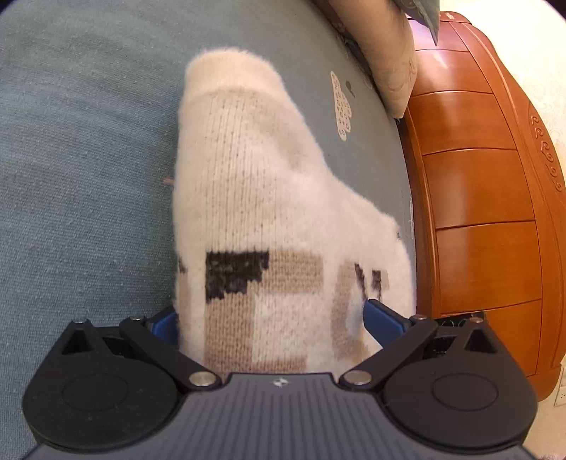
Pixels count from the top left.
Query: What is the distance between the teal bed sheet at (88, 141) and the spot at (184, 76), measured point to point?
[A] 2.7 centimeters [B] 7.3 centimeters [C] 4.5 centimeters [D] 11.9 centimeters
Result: [B] 7.3 centimeters
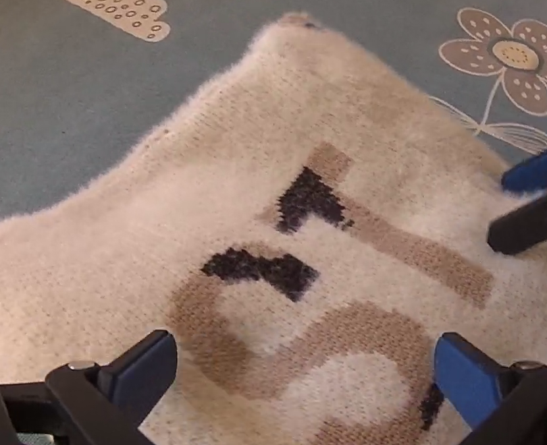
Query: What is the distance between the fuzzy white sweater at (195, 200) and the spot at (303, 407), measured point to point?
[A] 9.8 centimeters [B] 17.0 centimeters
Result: [A] 9.8 centimeters
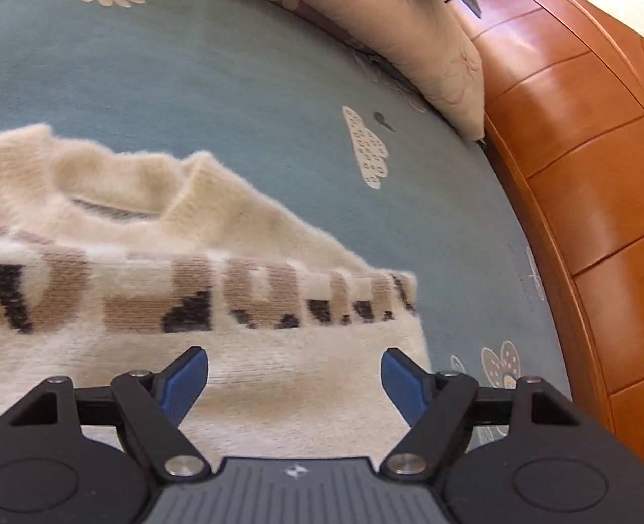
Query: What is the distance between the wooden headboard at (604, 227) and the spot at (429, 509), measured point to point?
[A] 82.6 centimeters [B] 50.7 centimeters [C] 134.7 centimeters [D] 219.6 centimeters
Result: [A] 82.6 centimeters
